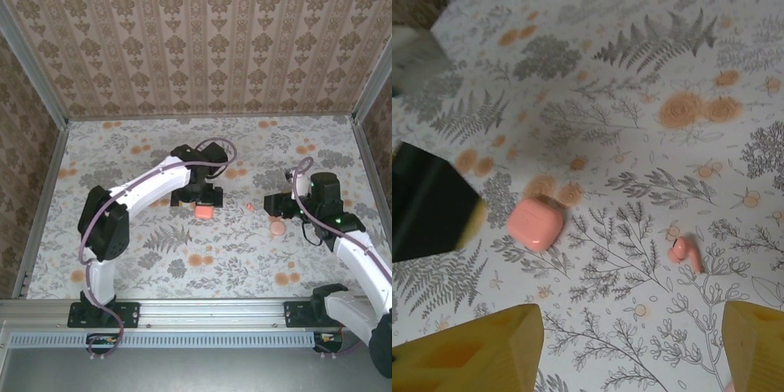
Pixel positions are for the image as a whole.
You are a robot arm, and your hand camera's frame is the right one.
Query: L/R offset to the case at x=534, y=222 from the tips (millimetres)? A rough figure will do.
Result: Left: 90 mm
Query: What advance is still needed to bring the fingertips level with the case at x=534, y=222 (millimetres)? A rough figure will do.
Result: 197 mm
